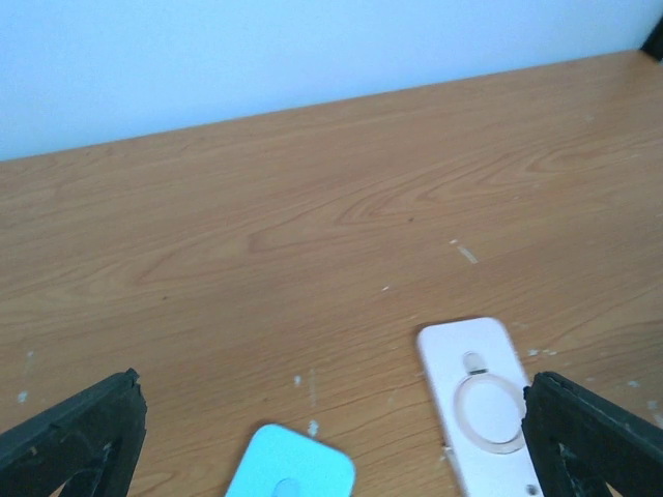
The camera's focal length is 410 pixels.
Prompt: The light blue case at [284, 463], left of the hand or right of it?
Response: Left.

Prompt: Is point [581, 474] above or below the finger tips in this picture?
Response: Below.

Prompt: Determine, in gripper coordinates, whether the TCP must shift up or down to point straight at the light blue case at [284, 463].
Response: Down.

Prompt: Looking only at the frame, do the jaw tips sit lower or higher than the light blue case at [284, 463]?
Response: Higher.

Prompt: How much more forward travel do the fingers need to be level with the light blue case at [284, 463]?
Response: 114 millimeters.

